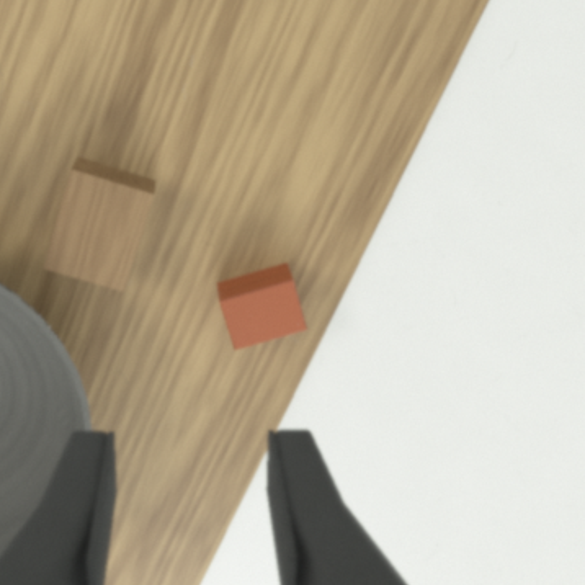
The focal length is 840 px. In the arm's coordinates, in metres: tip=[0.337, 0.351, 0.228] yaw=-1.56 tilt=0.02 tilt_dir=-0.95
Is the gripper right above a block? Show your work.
Block: at (100, 224)
Going straight down, the gripper lands at: (181, 119)
Error right in the image ≈ -0.036 m
Error up in the image ≈ -0.042 m
Image right, in the arm's axes = (cos(yaw), sin(yaw)) = (cos(-1.56), sin(-1.56)) = (0.011, -1.000)
Image up, in the arm's axes = (-sin(yaw), cos(yaw)) = (1.000, 0.011)
Move = error right × image right + error up × image up = -0.036 × (0.011, -1.000) + (-0.042) × (1.000, 0.011) = (-0.042, 0.036) m
Target = tip + move = (0.337, 0.351) + (-0.042, 0.036) = (0.295, 0.387) m
Distance to move = √((-0.042)² + 0.036²) = 0.055 m
Lined up (within 0.02 m)? 0.055 ≥ 0.02, so no
